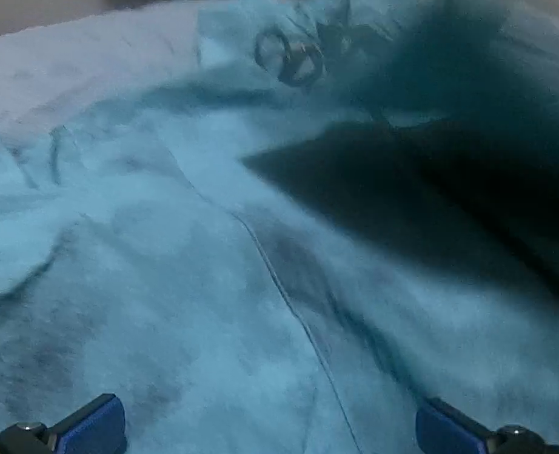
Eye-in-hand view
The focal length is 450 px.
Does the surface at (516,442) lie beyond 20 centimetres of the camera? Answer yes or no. No.
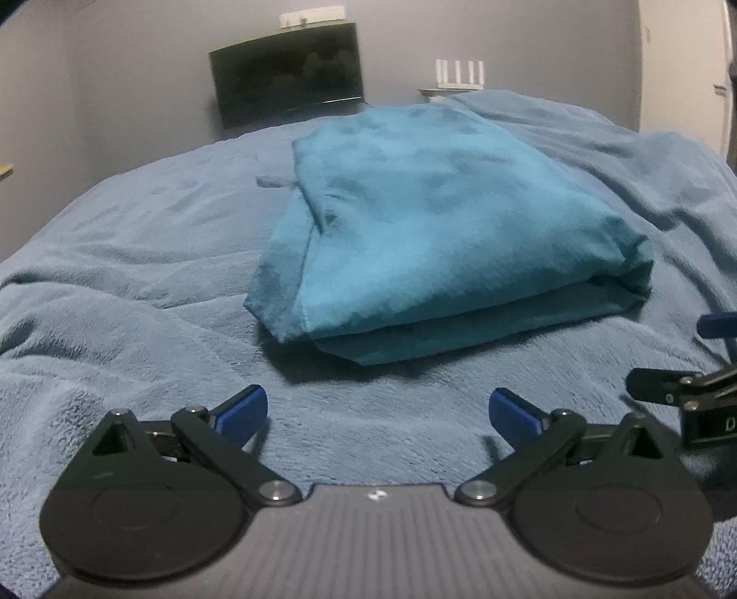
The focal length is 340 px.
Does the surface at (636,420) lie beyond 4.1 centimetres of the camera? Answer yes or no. Yes.
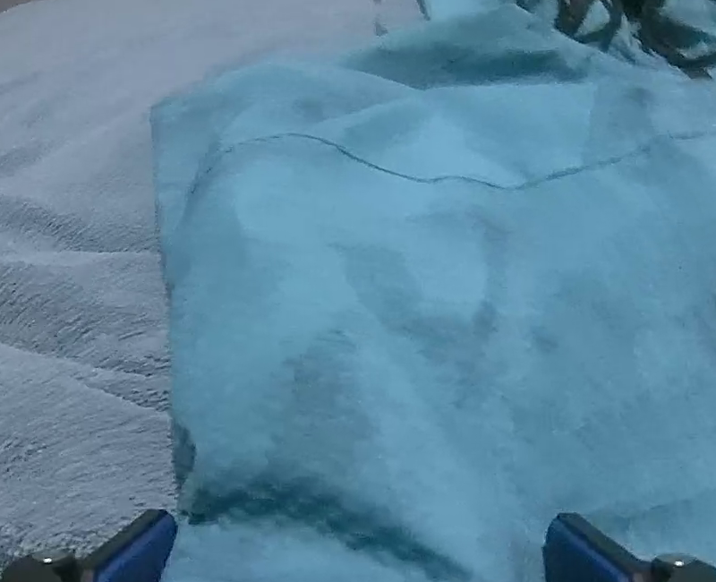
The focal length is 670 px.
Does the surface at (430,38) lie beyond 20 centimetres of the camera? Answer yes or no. Yes.
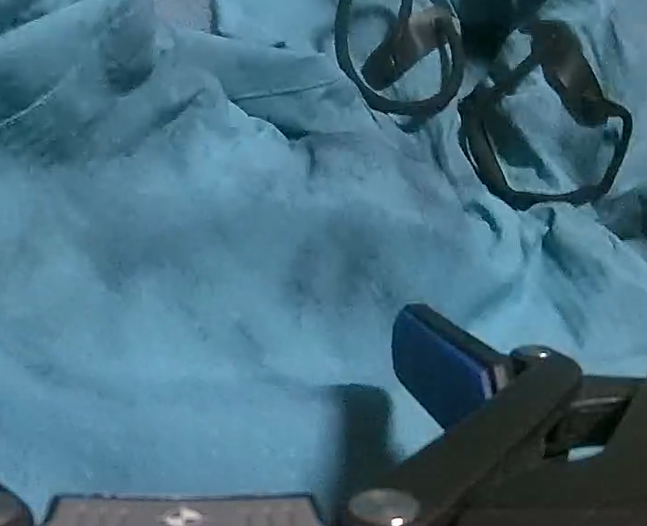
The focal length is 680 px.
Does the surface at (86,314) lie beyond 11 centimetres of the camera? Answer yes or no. Yes.
